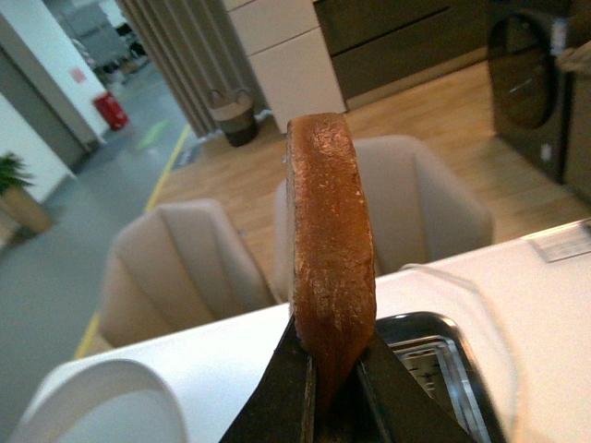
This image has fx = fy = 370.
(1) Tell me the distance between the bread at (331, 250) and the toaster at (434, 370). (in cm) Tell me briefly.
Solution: Measured in 3D, the distance from the bread at (331, 250) to the toaster at (434, 370) is 40.2cm.
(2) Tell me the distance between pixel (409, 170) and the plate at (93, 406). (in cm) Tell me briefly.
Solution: Measured in 3D, the distance from pixel (409, 170) to the plate at (93, 406) is 71.9cm.
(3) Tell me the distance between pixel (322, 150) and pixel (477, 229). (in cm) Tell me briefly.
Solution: Measured in 3D, the distance from pixel (322, 150) to pixel (477, 229) is 75.8cm.
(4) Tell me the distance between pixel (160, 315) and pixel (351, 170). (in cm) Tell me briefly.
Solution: Measured in 3D, the distance from pixel (160, 315) to pixel (351, 170) is 104.3cm.
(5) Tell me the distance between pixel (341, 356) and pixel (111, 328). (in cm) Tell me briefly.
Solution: Measured in 3D, the distance from pixel (341, 356) to pixel (111, 328) is 100.4cm.
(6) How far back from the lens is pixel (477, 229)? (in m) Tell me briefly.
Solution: Measured from the camera, pixel (477, 229) is 0.764m away.
